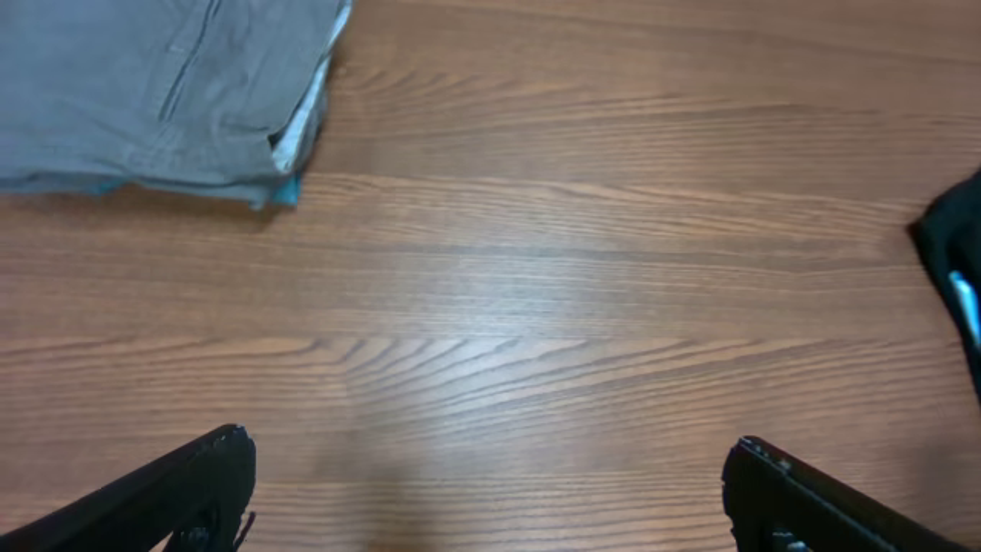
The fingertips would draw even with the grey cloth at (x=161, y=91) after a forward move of 35.4 cm.
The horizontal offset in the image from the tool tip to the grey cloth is 26.9 cm to the left.
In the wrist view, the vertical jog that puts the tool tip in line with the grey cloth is 3.2 cm up.
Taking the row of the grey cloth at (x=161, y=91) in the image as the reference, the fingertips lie below it.
